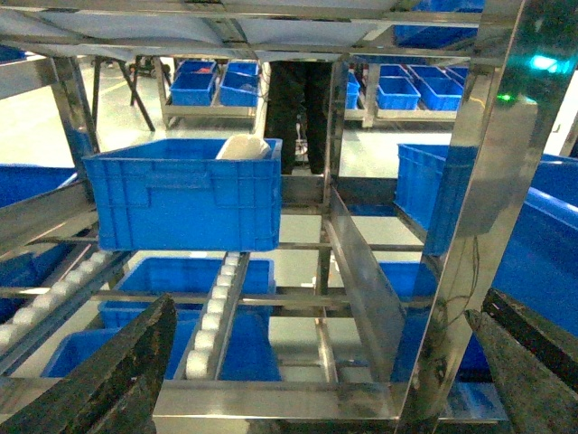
[INFO] viewer distance to the spot at <346, 14> (centimetres): 42
[INFO] depth reading for the spot at <70, 241> (centimetres): 81
[INFO] the blue crate at <185, 193> depth value (centimetres): 60
